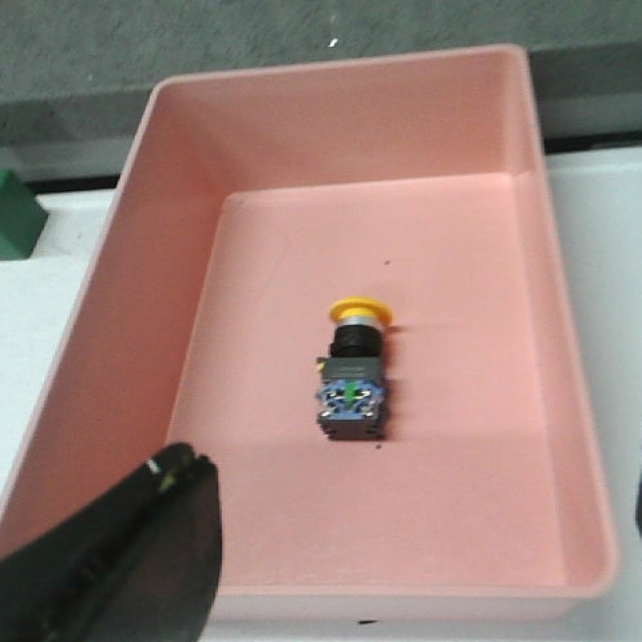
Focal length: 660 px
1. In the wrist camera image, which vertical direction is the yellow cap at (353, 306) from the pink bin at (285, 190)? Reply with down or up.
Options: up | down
down
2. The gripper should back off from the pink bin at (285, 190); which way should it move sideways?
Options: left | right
right
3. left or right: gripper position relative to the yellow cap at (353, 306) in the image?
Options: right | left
right
